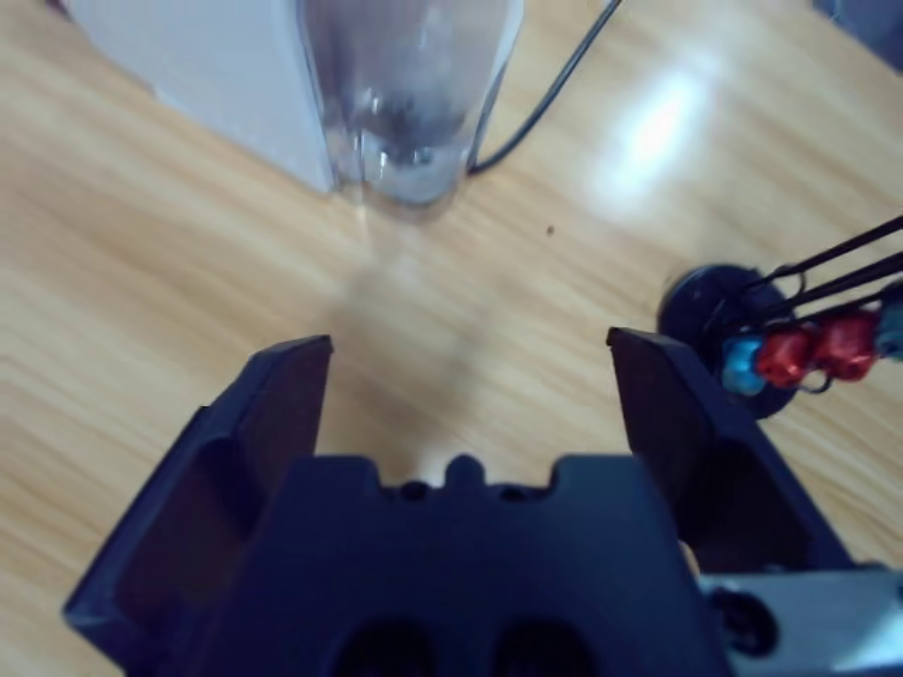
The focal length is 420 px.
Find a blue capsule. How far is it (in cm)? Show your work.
Position in the image: (741, 380)
Endpoints: (743, 336), (743, 395)
Size in the image = 395 − 336 = 59 px
True size ≈ 3.7 cm
Depth = focal length × true size / size in the image = 420 × 3.7 / 59 = 26.3 cm
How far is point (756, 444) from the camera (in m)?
0.070
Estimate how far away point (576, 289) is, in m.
0.283
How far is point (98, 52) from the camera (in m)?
0.252
